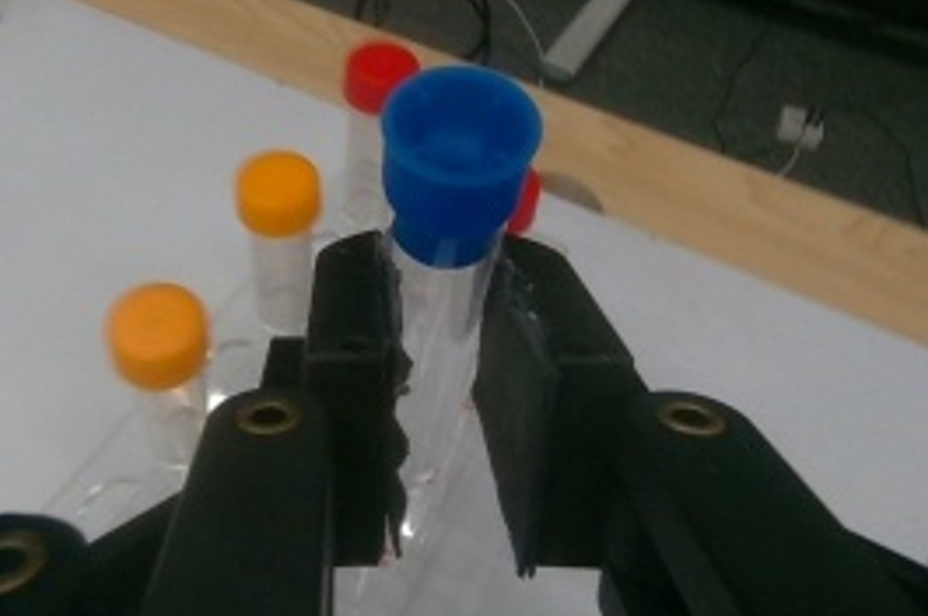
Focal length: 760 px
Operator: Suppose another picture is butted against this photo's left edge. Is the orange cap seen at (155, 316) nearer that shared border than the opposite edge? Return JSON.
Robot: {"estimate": "yes"}
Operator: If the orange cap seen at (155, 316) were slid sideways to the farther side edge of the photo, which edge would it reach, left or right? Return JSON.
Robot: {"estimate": "right"}
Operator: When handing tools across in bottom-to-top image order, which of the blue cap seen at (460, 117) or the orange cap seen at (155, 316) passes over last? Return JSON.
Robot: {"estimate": "the blue cap"}
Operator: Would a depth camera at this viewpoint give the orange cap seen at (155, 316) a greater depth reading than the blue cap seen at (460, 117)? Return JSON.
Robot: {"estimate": "yes"}
